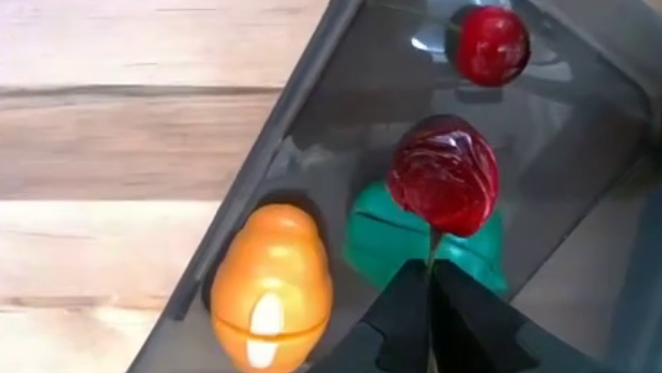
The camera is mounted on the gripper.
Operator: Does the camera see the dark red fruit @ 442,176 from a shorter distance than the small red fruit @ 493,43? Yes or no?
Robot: Yes.
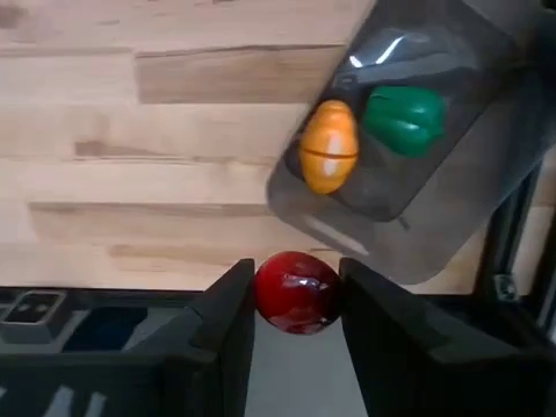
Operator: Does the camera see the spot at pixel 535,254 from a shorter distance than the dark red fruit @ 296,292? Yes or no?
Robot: No.
